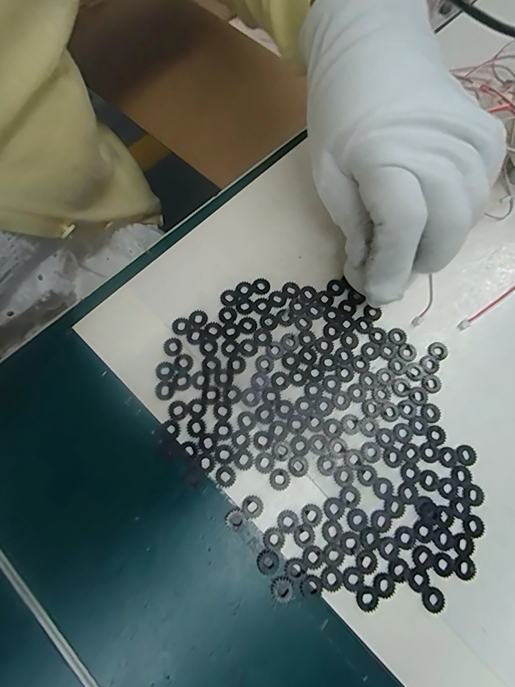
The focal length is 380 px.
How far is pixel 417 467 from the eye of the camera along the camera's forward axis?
0.201 metres

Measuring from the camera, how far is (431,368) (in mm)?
218

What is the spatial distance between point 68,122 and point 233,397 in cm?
19.3

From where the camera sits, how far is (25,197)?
0.715ft

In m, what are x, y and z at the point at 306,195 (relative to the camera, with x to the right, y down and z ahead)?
(0.031, -0.095, 0.242)

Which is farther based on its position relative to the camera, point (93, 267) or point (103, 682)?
point (93, 267)

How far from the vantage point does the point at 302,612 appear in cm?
18.0

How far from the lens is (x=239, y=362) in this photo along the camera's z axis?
0.695 ft

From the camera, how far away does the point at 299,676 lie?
172mm

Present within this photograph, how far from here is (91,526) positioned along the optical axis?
0.185 metres

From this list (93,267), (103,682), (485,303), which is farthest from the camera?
(93,267)

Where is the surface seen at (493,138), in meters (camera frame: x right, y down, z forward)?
(0.115, -0.100, 0.186)

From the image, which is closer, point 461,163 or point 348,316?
point 461,163

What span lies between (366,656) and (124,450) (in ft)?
0.497

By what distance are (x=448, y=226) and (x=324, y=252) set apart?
0.241ft

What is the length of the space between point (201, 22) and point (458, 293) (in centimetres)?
35.6

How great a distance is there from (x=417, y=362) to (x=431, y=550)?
0.316 ft

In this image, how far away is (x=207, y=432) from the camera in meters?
0.200

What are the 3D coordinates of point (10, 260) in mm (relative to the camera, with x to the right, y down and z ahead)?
(-155, -52, 235)

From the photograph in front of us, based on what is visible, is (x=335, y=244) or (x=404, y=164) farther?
(x=335, y=244)

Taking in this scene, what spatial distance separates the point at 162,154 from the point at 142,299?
0.911 feet

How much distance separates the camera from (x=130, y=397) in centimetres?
20.6

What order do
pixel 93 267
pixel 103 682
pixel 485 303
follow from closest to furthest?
pixel 103 682
pixel 485 303
pixel 93 267
